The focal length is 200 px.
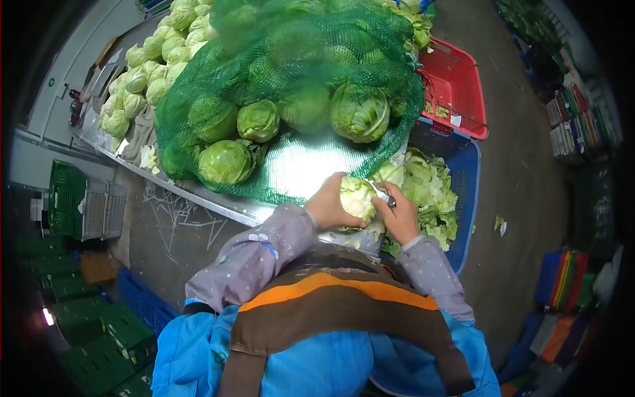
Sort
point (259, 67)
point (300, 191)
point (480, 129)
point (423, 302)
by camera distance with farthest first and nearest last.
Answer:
1. point (480, 129)
2. point (300, 191)
3. point (259, 67)
4. point (423, 302)

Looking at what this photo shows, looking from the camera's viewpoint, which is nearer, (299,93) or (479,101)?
(299,93)

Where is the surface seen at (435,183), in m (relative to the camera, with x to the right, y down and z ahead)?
(0.548, -0.049, 0.850)

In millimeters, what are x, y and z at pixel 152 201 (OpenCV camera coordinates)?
(-1499, 67, 1366)

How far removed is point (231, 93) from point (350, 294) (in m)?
0.453

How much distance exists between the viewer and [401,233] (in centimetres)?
34.8

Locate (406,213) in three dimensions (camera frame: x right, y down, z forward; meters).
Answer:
(0.158, 0.035, 0.343)

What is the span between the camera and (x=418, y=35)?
51.6cm

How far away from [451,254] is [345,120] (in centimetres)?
71.4

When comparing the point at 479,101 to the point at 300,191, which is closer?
the point at 300,191

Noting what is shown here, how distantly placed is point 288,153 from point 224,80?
0.802 ft

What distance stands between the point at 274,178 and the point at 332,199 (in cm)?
19.1

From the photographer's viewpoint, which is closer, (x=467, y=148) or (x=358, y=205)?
(x=358, y=205)

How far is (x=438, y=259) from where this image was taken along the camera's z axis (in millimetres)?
297

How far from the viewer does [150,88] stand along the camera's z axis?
458mm

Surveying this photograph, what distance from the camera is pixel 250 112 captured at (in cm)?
41.1

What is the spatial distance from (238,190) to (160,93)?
51.9cm

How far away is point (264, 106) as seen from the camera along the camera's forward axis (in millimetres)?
420

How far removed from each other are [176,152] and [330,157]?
0.389m

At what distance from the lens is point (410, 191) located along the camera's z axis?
78.1cm

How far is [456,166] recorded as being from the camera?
0.834 meters

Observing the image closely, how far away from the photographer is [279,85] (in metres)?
0.361

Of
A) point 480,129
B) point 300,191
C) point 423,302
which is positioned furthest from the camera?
point 480,129
